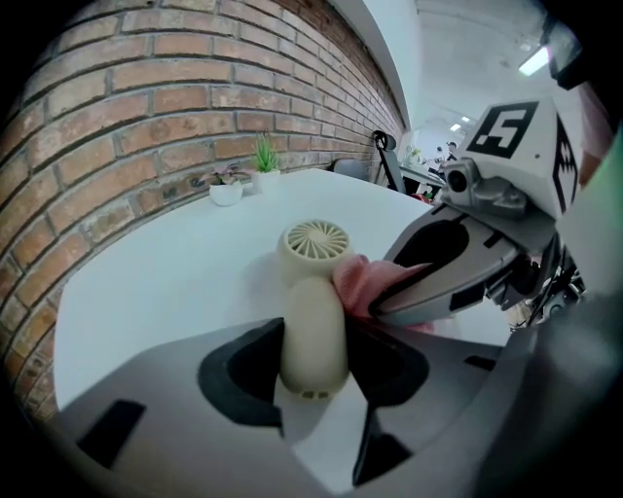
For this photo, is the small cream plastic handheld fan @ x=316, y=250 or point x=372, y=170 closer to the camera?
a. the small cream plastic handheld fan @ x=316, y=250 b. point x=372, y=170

a. the small cream plastic handheld fan @ x=316, y=250

